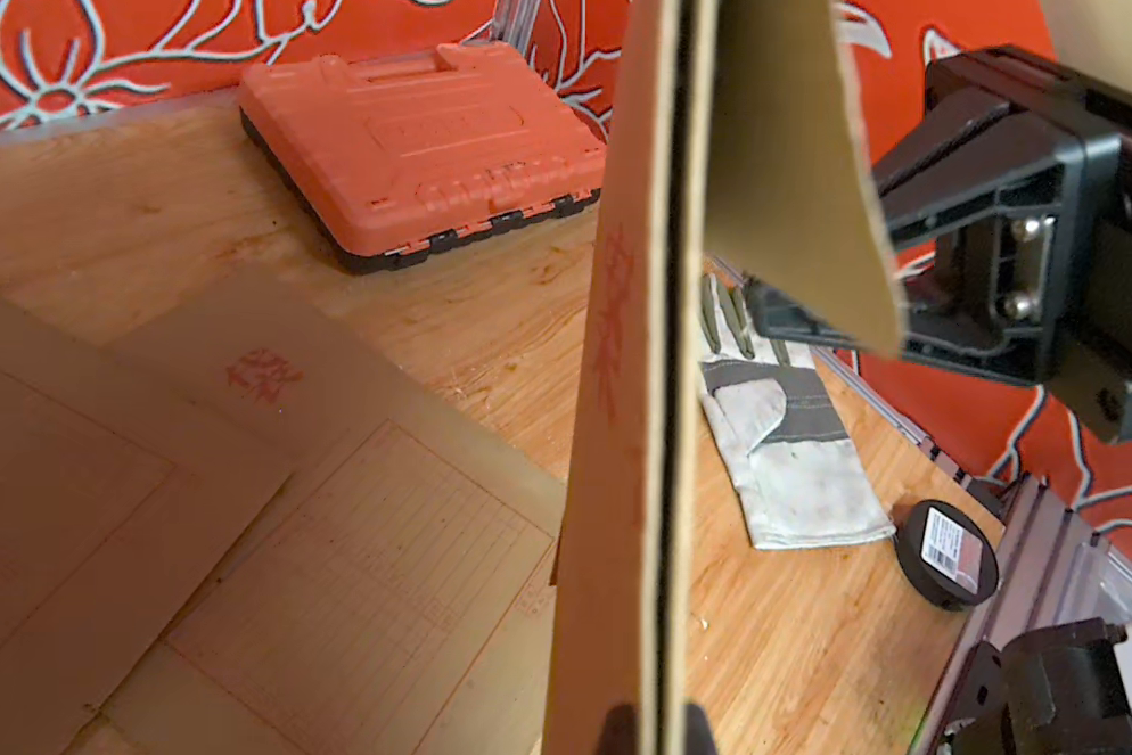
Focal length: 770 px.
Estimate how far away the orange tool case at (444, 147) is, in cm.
68.5
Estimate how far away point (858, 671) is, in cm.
52.9
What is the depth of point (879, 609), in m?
0.568
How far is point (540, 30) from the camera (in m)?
0.905
